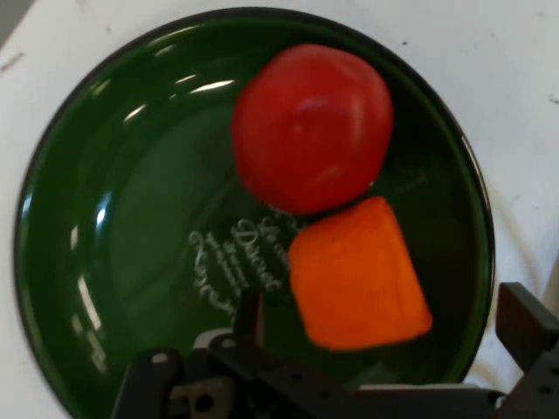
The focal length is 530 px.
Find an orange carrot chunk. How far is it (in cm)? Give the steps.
Location: (359, 276)
Endpoints: (330, 217), (376, 347)
Size in the image = √((376 − 330)² + (347 − 217)²) = 138 px
Real size ≈ 5.7 cm
Distance = focal length × real size / size in the image = 530 × 5.7 / 138 = 21.9 cm
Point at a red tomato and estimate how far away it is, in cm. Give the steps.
Location: (310, 126)
Endpoints: (288, 211), (333, 49)
Size in the image = √((333 − 288)² + (211 − 49)²) = 168 px
Real size ≈ 6.9 cm
Distance = focal length × real size / size in the image = 530 × 6.9 / 168 = 21.8 cm
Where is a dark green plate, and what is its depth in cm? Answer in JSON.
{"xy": [113, 218], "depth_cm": 28.0}
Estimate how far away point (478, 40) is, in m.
0.26
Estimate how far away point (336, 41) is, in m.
0.24
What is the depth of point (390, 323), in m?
0.21
